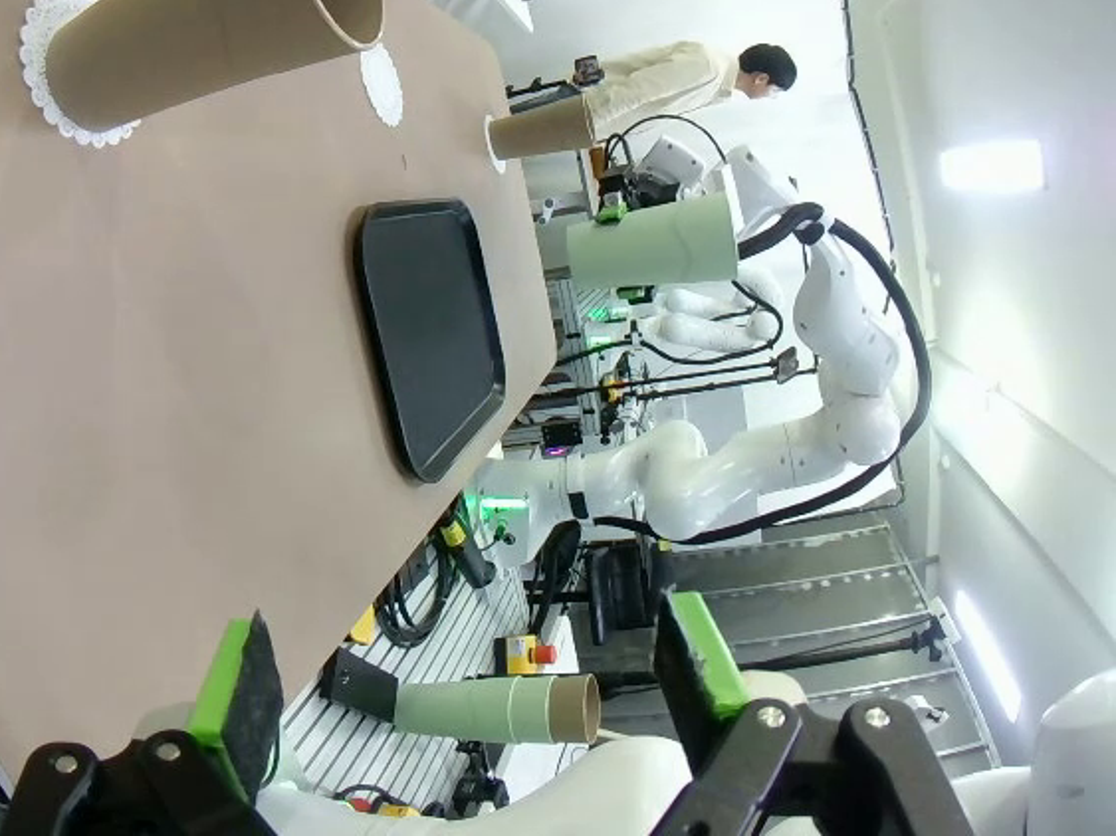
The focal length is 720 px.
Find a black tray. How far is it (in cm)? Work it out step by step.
Position in the image: (417, 252)
Edge pixels: (405, 202), (460, 450)
Size in pixels = sqrt((460 - 405)^2 + (450 - 202)^2) = 254 px
Physical size: about 26.2 cm
Distance from the camera = focal length * physical size / size in pixels = 720 * 26.2 / 254 = 74.3 cm
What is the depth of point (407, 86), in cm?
76.4
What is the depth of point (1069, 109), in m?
2.035
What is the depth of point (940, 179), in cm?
326.2
